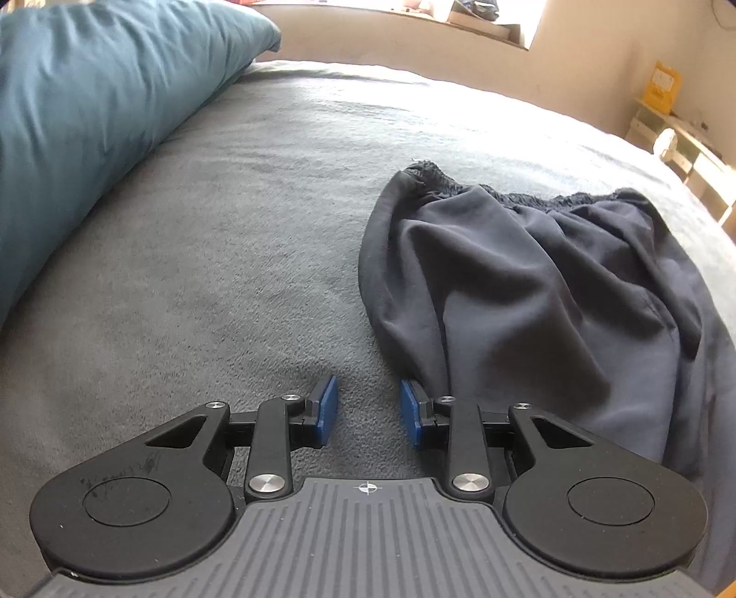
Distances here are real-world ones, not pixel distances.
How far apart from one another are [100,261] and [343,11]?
1293 mm

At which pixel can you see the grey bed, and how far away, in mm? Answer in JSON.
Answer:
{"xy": [229, 257], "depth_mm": 194}

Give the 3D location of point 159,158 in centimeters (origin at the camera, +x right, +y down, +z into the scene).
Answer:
(-20.5, -13.3, 26.3)

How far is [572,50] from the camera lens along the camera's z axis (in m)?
1.040

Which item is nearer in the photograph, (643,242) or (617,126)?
(643,242)

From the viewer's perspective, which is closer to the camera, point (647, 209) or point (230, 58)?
point (647, 209)

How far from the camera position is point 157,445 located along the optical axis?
2.69 inches

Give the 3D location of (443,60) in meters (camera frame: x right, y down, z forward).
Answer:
(0.295, -0.955, 1.111)

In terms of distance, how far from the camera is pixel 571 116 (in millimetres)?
1269

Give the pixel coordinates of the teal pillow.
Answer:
(92, 129)

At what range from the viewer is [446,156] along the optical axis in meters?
0.338

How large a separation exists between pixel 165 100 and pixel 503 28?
5.140ft

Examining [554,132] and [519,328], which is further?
[554,132]

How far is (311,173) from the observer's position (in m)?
0.272

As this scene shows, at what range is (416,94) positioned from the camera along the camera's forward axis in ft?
1.630

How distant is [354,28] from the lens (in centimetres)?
99.0

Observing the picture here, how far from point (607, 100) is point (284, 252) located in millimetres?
1865

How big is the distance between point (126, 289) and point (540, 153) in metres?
0.509

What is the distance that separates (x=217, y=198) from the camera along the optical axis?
0.763 ft
